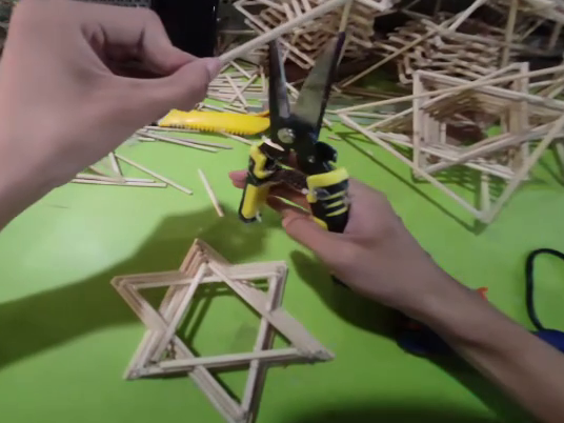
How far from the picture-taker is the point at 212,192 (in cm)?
30.7

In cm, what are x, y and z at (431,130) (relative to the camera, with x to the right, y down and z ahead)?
(14.2, -11.1, 37.9)

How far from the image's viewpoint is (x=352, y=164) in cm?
36.6

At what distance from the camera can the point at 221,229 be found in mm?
297

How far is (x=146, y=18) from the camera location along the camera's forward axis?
108 mm

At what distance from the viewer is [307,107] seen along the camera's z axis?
169 mm

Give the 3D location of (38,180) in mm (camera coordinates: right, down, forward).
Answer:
(-84, -13, 97)

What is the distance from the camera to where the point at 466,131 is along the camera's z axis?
429mm

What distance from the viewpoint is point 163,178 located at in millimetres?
300

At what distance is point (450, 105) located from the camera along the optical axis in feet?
1.254

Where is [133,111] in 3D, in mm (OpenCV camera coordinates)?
(-54, -49, 109)

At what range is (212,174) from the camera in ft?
1.033

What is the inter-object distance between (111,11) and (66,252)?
244 millimetres

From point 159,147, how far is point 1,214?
234mm

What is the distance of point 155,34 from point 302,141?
102 mm
